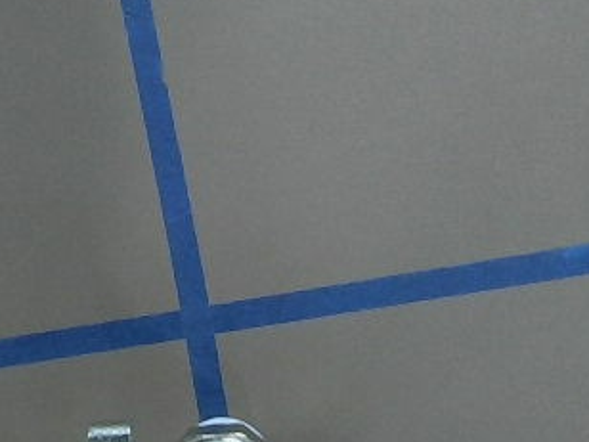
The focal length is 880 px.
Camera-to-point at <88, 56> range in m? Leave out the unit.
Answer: 0.292
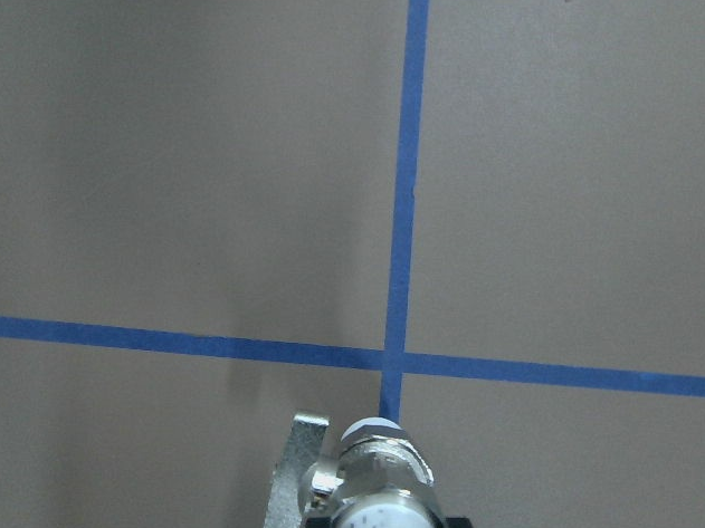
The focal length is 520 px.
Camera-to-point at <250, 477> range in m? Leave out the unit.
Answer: 0.251
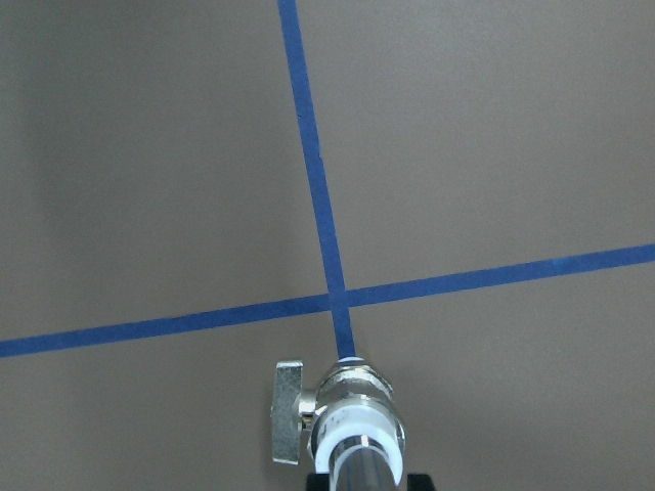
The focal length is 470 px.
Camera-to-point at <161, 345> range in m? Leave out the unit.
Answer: 0.276
